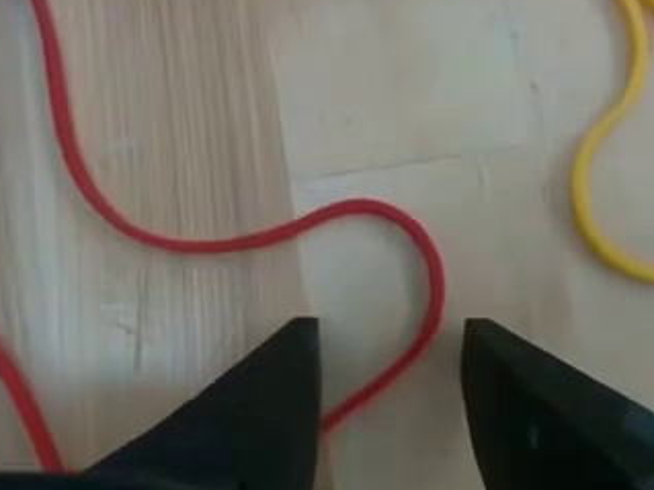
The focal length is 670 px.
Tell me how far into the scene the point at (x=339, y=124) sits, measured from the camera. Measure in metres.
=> roughly 0.11 metres
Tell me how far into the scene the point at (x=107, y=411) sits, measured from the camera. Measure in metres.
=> roughly 0.10 metres
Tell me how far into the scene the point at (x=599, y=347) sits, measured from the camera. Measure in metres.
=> roughly 0.10 metres
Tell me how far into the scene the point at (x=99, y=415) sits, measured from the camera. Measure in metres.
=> roughly 0.10 metres
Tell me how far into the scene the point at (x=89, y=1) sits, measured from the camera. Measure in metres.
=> roughly 0.11 metres
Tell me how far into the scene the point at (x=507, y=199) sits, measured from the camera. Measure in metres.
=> roughly 0.11 metres
